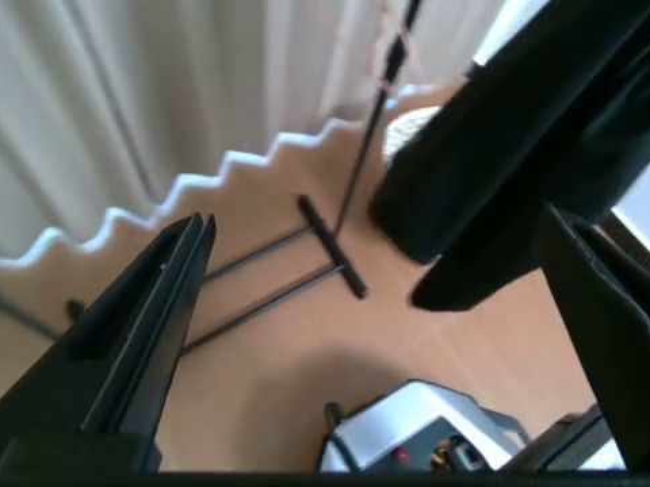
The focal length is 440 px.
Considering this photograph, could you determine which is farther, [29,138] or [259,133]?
[259,133]

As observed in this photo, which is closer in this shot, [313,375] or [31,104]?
[31,104]

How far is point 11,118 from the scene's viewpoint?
90.6 cm

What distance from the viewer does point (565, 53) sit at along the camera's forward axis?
1.198 ft

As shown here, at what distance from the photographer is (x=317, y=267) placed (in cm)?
144.4

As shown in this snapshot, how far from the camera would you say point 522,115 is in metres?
0.41

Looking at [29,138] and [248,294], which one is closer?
[29,138]

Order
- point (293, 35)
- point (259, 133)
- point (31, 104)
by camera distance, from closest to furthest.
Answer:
point (31, 104), point (293, 35), point (259, 133)

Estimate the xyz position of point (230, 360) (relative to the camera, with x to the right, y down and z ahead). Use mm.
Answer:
(-267, 334, 1289)

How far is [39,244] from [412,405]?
112.9 centimetres

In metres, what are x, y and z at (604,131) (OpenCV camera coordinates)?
(0.254, -0.102, 0.394)

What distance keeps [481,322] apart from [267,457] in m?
0.77

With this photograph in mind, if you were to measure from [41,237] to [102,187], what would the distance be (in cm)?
23.7

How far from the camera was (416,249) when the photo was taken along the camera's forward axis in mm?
569

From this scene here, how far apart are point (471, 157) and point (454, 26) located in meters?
1.35

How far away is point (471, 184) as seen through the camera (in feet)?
1.55

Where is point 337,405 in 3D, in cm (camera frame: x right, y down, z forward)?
(3.3, 39.3, 108.6)

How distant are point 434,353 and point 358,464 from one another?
1.646ft

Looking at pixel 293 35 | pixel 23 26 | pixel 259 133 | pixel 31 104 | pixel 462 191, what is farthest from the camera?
pixel 259 133

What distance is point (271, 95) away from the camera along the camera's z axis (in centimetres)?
129.6

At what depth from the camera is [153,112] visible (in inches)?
44.25

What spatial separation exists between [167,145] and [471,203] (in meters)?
1.02

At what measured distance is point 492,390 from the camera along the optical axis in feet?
4.43
